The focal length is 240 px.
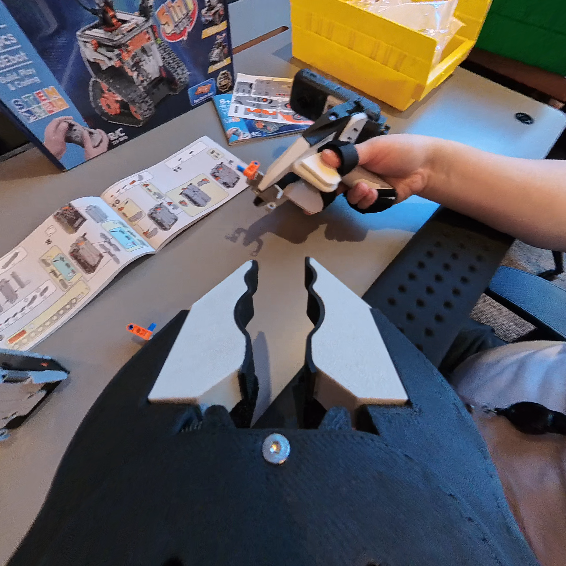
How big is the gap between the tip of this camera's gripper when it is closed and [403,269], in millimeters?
189

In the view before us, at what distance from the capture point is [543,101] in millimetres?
516

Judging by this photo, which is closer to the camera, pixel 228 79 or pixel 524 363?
pixel 524 363

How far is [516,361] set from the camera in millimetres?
263

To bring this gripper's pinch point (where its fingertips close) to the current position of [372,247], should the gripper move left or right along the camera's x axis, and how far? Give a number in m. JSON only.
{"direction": "right", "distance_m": 0.118}

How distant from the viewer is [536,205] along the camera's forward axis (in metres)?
0.27

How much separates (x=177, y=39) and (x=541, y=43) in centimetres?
66.0

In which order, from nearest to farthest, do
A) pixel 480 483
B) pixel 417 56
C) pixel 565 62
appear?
pixel 480 483, pixel 417 56, pixel 565 62

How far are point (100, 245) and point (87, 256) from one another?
19 mm

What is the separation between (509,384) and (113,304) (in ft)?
1.41

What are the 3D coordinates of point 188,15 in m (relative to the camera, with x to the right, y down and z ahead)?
(-0.125, -0.356, 0.316)

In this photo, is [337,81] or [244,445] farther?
[337,81]

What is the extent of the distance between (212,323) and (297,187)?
0.23 m

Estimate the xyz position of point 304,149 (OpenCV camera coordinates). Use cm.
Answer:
(2.1, -12.9, 22.9)

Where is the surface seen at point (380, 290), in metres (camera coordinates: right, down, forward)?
(0.109, 0.008, 0.267)

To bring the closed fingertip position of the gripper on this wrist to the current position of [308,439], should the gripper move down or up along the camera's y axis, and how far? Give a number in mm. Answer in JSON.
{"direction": "down", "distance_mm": 48}

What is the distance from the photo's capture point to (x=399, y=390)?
65mm

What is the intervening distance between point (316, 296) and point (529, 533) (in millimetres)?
259

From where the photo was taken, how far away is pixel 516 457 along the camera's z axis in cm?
20.3

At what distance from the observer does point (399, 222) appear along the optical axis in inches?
13.06

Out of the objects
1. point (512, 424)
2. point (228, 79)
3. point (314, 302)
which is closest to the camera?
point (314, 302)

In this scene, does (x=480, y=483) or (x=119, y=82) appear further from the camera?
(x=119, y=82)

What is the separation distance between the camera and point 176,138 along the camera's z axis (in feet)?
1.24

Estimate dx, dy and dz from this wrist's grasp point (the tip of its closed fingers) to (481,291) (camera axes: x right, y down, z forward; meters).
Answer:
(0.228, 0.025, 0.119)

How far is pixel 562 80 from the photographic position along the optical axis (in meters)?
0.47

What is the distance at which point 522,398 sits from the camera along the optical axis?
22.6cm

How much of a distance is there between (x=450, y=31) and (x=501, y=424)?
624 millimetres
